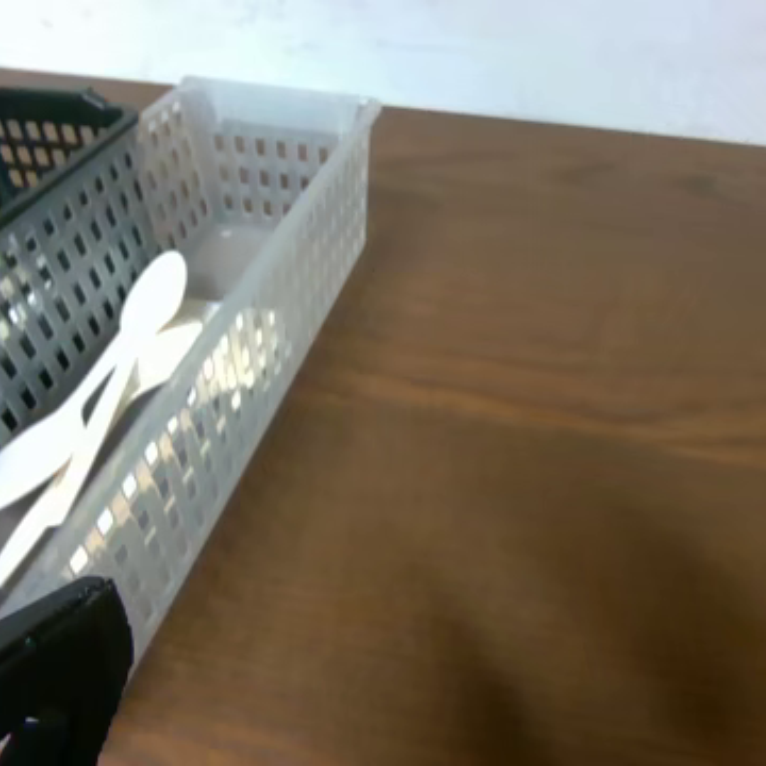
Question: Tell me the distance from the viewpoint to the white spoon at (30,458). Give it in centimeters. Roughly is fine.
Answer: roughly 30 cm

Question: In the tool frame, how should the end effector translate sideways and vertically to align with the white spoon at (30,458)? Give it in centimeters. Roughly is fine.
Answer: left by 18 cm, then down by 8 cm

